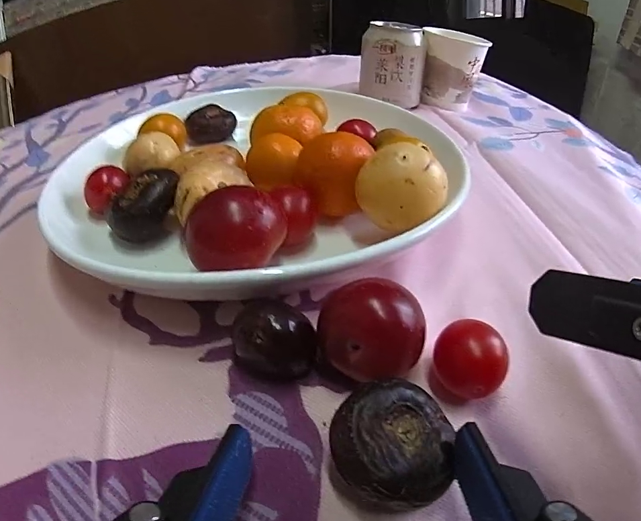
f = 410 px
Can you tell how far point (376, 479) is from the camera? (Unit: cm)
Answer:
Estimated at 10.4 cm.
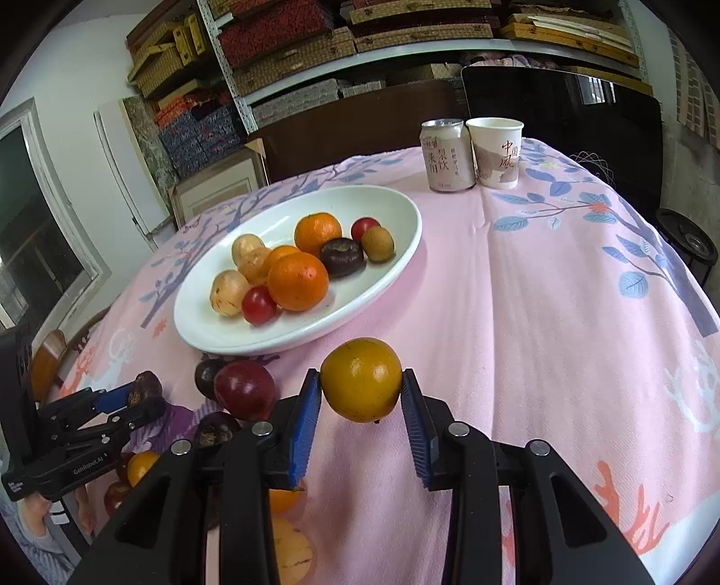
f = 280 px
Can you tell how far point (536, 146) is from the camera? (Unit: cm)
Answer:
Estimated at 36.9 cm.
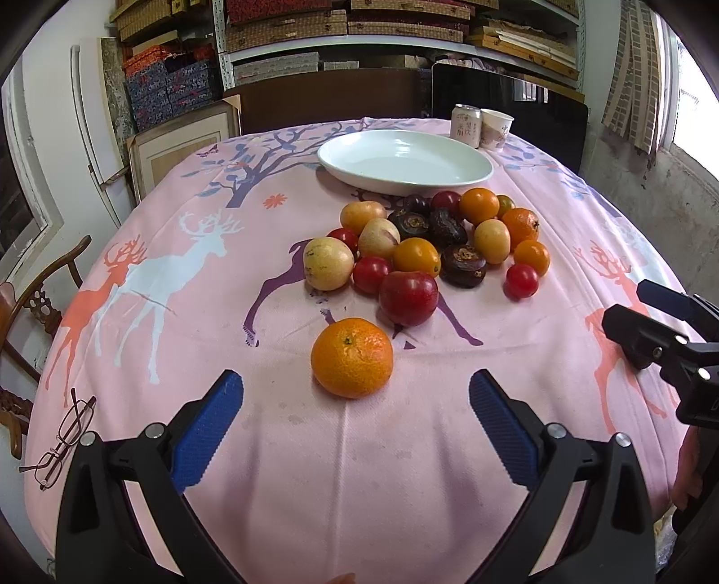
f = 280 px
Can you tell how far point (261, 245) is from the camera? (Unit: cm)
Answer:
Estimated at 27.1 cm.
